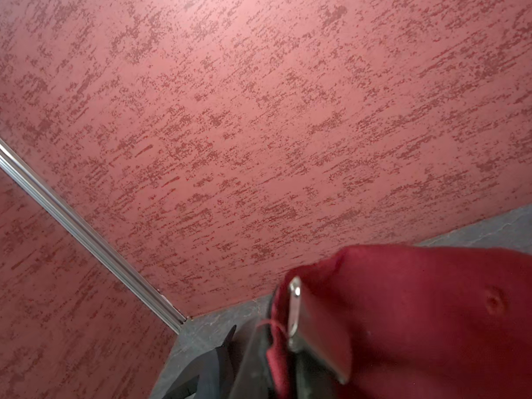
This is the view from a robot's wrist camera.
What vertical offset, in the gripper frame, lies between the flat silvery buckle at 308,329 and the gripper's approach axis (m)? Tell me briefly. Offset is 0.015 m up.
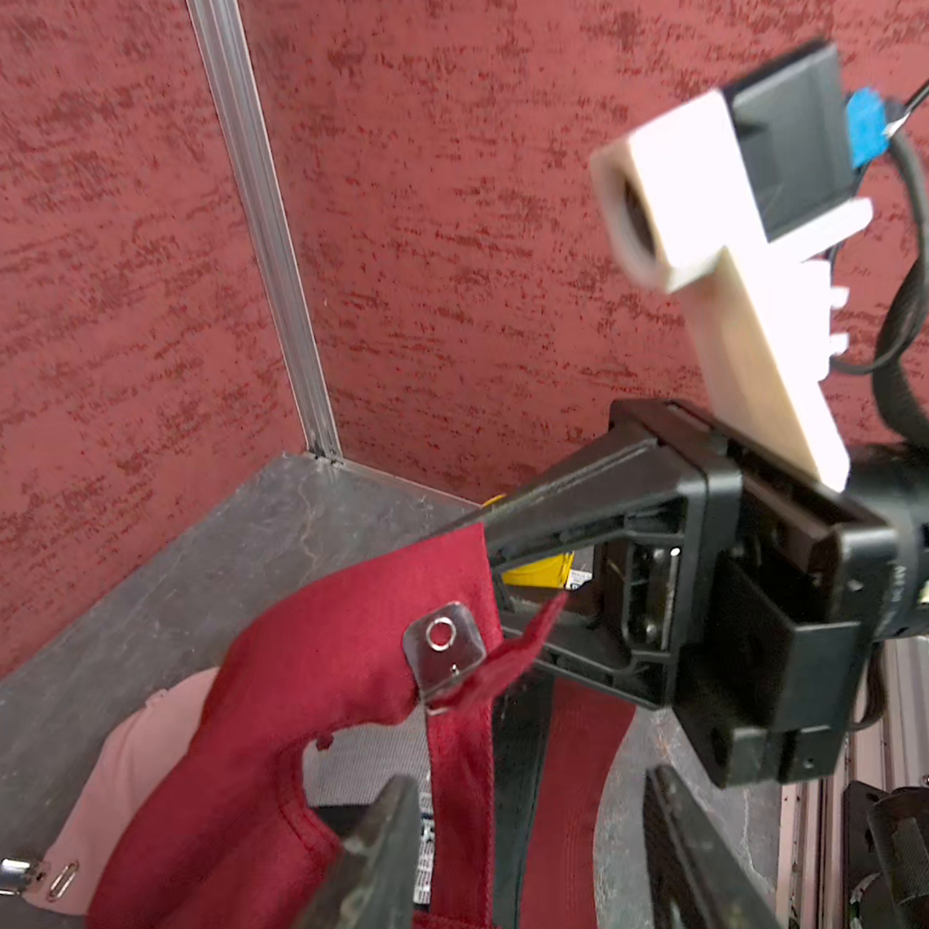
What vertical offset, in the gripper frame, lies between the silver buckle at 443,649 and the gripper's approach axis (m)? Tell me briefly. Offset is 0.002 m up.
